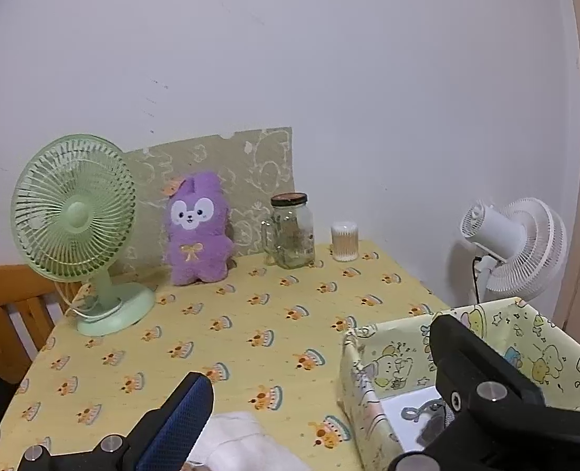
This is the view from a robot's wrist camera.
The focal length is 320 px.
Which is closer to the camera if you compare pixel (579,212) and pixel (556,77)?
pixel (556,77)
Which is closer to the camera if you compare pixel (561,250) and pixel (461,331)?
pixel (461,331)
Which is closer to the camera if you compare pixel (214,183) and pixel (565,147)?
pixel (214,183)
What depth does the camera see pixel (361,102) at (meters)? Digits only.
0.688
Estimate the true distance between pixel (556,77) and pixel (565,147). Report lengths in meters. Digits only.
0.260
